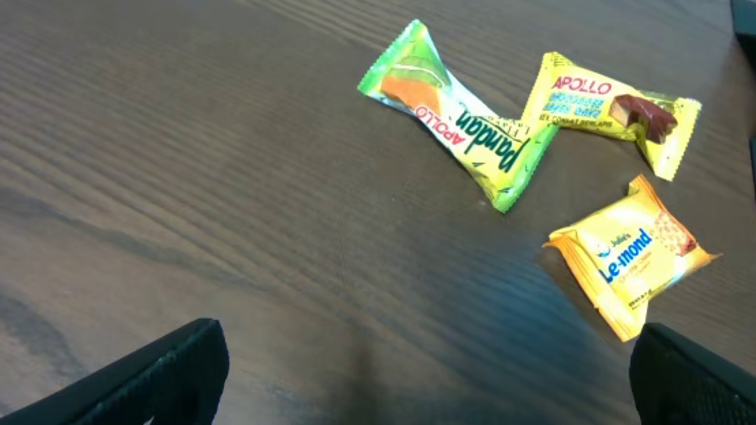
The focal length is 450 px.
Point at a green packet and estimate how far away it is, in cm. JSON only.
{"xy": [497, 145], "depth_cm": 24.0}
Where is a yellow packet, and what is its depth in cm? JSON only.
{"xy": [631, 249], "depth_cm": 21.9}
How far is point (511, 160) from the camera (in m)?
0.241
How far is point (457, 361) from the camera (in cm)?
19.9
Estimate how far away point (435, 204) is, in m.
0.247
